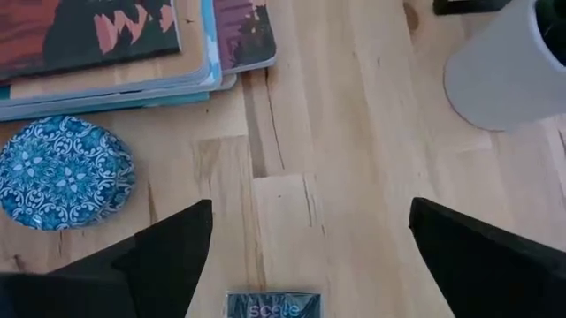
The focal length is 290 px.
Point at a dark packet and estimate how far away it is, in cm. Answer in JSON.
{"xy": [248, 305], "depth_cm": 17.5}
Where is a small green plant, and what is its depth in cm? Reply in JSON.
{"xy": [549, 18], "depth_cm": 14.2}
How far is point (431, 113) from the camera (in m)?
0.21
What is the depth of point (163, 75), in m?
0.16
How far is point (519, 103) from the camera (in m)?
0.17
